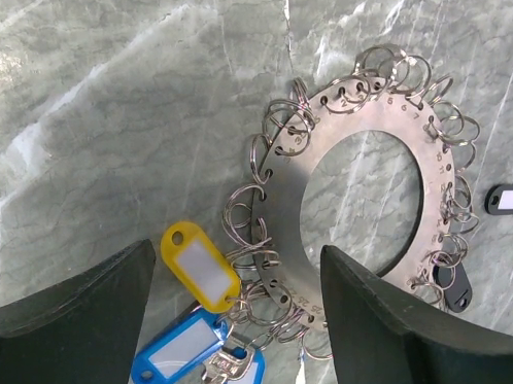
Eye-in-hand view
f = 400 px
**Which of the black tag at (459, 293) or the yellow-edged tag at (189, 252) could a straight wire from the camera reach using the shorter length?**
the yellow-edged tag

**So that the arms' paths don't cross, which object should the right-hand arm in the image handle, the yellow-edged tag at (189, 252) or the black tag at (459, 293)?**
the black tag

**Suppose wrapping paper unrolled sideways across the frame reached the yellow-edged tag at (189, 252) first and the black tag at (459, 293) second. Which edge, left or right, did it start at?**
left

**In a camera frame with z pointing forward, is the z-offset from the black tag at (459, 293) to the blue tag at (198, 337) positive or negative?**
negative

